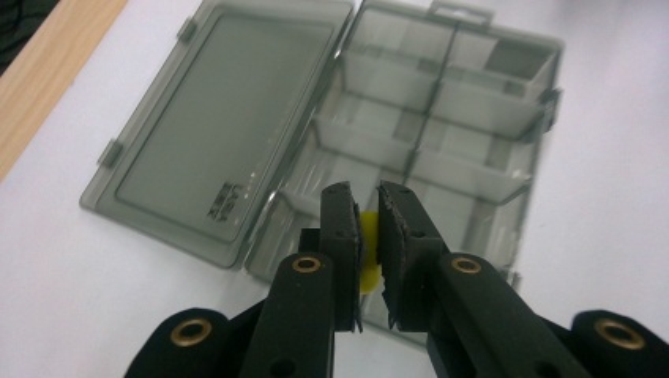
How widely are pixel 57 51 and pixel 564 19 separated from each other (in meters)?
0.422

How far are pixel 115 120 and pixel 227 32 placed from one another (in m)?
0.114

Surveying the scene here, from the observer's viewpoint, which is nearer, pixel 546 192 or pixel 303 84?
pixel 546 192

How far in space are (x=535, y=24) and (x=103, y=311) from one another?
0.374m

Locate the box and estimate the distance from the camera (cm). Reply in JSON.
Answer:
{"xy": [464, 134], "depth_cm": 23.8}

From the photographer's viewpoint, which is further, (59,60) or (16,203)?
(59,60)

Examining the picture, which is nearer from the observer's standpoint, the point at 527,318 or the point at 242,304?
the point at 527,318

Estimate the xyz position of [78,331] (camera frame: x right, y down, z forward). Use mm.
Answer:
(-166, 92, 220)

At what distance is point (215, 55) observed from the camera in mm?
275

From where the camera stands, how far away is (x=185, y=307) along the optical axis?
0.716 ft

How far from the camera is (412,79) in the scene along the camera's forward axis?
21.6 cm

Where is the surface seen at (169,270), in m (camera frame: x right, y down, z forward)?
(-0.110, 0.054, 0.226)

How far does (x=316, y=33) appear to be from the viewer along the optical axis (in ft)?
0.894

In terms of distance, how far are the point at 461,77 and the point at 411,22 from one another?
0.057m

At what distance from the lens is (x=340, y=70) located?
23.1 centimetres

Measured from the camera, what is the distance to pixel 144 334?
21.5 cm

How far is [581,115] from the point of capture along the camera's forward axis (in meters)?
0.237

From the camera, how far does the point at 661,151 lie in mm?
225
